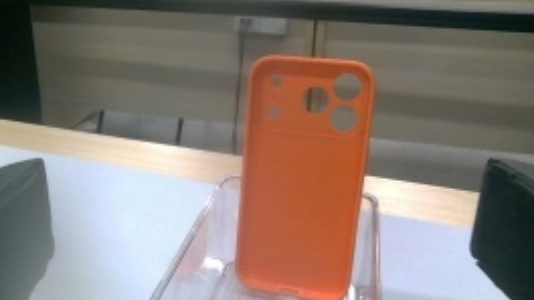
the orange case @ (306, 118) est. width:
7.3 centimetres.
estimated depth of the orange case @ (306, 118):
27.2 centimetres.
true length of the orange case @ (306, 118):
15.2 centimetres.
